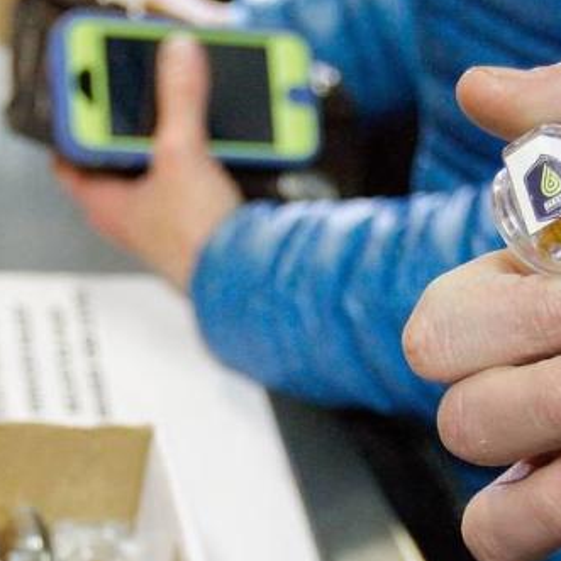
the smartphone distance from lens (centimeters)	89.0
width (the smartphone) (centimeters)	6.1
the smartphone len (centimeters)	11.2
